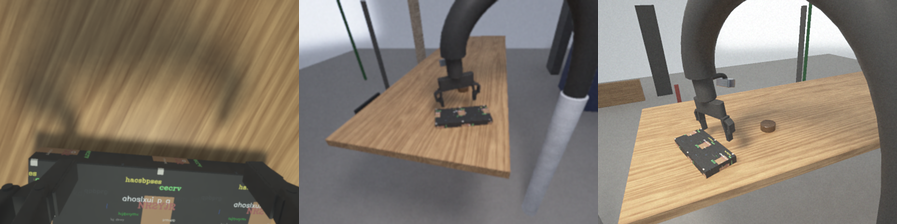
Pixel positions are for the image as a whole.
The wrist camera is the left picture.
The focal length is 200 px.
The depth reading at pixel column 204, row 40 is 15.1 cm.
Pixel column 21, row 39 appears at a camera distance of 13.9 cm.
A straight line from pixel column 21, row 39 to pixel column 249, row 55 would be 16.6 cm long.
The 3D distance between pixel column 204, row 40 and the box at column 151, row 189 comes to 11.7 cm.
